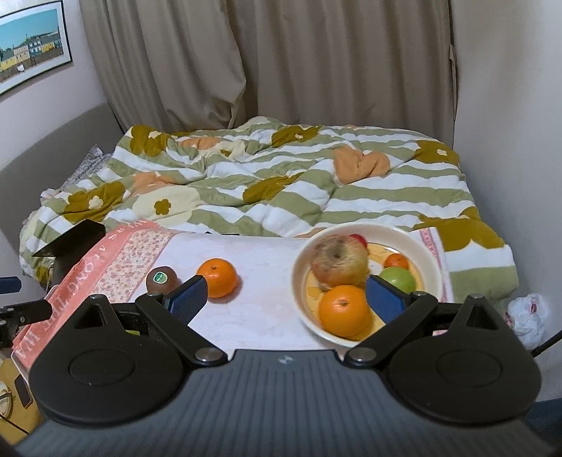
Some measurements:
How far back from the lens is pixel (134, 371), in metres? 0.04 metres
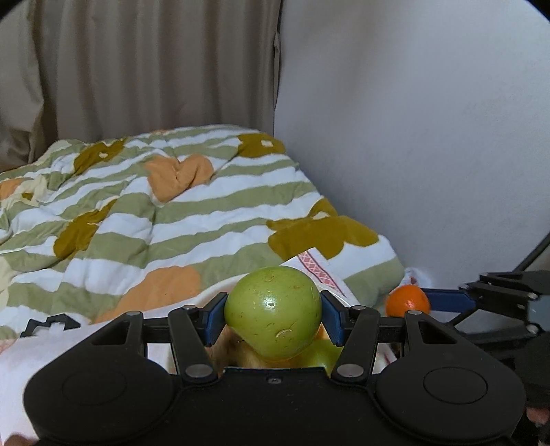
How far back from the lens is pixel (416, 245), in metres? 0.67 metres
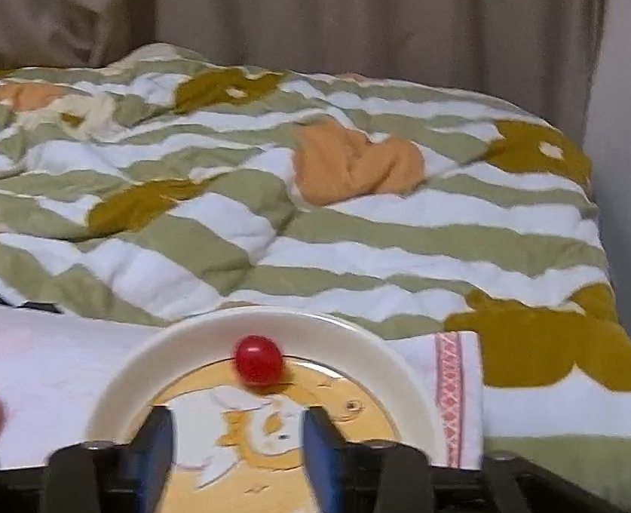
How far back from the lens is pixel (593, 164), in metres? 1.16 metres
